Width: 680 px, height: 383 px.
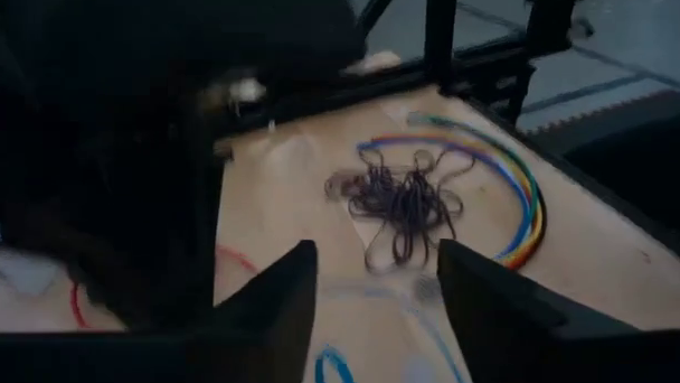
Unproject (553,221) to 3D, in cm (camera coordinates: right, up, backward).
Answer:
(21.3, -3.0, -35.4)

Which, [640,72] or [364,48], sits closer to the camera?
[364,48]

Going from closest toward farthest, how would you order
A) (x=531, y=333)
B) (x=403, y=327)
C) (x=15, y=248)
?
(x=531, y=333)
(x=15, y=248)
(x=403, y=327)

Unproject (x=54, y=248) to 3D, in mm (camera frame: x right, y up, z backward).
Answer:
(-83, -16, -106)

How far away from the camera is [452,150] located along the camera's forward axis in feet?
1.516

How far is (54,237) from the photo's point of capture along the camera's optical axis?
100 mm

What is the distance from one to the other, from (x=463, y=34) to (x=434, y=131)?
8.918 feet

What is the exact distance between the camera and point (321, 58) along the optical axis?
0.075 metres

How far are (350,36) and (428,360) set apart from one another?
25.1 centimetres

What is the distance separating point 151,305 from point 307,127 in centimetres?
45.3

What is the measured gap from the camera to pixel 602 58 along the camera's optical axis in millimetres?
2328

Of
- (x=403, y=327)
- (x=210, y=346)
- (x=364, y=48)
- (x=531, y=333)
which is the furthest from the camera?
(x=403, y=327)

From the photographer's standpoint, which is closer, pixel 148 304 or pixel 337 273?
pixel 148 304

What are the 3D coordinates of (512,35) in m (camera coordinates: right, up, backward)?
(0.335, 0.303, -0.689)

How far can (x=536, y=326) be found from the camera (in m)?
0.060

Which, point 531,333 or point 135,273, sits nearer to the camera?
point 531,333

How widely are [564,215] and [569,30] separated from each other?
0.468m

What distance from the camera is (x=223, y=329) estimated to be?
57 millimetres

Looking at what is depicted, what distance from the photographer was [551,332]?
0.188 feet

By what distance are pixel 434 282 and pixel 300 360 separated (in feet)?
0.824

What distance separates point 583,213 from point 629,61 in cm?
261.9

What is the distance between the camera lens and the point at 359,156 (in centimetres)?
47.2

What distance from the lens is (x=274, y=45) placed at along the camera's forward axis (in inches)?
2.53
